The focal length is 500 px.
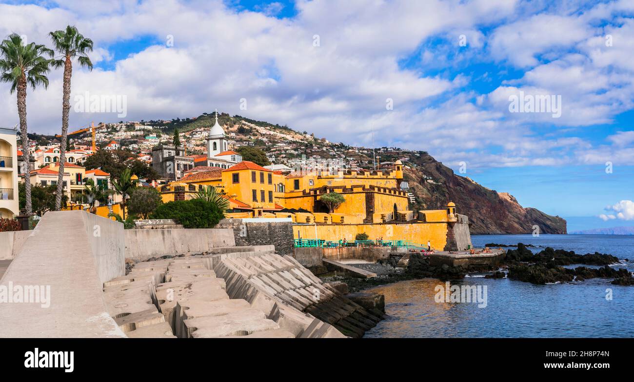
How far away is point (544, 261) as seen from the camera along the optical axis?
47.3m

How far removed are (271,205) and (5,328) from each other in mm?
41756

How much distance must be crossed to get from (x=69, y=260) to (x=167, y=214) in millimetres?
24788

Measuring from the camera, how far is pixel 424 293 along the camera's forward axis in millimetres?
28297

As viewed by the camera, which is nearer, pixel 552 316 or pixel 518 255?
pixel 552 316

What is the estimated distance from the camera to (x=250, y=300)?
416 inches

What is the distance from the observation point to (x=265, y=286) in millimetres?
15562

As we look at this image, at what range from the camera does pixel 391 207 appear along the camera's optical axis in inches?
2178

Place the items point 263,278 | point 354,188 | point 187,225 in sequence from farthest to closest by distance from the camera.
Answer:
point 354,188 > point 187,225 > point 263,278

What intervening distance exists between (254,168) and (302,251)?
12482mm

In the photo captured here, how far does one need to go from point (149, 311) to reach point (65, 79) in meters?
26.8

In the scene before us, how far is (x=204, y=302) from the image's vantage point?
8.81 meters

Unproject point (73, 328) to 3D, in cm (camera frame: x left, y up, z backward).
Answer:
(269, -152, -550)

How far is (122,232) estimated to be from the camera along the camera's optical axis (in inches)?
536

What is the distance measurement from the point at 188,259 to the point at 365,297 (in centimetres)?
785

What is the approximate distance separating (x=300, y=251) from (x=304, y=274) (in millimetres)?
14174

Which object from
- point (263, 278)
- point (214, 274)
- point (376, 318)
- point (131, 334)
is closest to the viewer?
point (131, 334)

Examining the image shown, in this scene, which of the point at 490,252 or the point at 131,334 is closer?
the point at 131,334

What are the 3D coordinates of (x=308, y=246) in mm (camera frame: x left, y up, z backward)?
(691, -4462, -40312)

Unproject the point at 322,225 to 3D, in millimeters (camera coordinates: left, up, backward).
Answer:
(-502, -3097, -44531)

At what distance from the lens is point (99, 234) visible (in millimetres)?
9867

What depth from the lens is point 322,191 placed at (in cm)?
5188
